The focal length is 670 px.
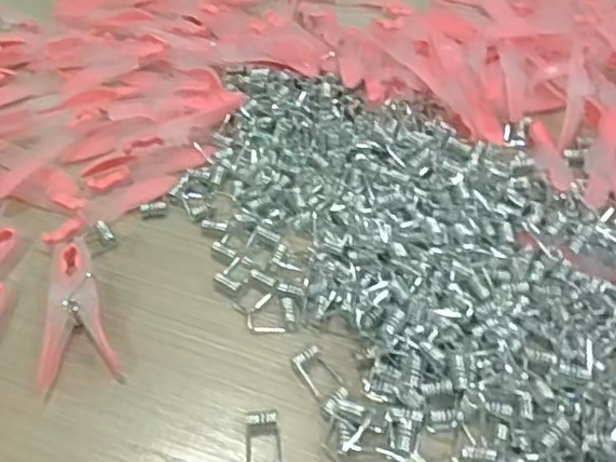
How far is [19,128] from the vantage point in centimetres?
39.8

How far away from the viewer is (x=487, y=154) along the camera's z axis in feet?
1.24

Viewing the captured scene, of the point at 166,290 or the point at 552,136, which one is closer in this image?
the point at 166,290

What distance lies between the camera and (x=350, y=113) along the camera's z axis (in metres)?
0.40

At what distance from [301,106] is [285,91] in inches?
0.66

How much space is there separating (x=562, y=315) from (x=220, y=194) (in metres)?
0.18

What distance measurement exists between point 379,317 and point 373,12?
0.27 meters

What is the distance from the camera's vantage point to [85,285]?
310 millimetres

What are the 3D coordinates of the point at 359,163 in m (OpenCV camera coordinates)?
(0.028, -0.037, 0.372)

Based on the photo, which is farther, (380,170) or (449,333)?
(380,170)

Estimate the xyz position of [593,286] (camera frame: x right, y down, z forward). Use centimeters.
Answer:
(13.2, 2.6, 31.8)

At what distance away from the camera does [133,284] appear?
324 millimetres

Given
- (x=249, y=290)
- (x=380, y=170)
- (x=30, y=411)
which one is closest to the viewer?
(x=30, y=411)

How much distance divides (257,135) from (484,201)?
132 millimetres

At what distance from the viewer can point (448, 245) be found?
13.05 inches

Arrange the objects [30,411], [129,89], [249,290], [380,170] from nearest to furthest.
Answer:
[30,411], [249,290], [380,170], [129,89]

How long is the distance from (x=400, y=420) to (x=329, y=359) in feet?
0.14

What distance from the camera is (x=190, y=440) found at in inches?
10.75

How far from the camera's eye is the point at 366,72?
1.349 feet

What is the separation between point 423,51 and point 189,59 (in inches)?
5.79

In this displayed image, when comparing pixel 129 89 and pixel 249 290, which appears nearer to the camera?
pixel 249 290

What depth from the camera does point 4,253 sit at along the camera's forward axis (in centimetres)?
32.9

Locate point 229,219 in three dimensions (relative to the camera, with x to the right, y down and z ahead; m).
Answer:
(-0.041, -0.006, 0.347)
